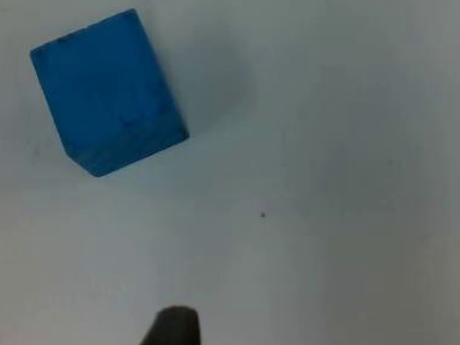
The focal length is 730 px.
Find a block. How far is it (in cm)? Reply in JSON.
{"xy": [107, 92], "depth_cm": 30.3}
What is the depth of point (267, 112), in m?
0.348
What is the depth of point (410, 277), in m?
0.324
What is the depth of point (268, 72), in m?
0.353
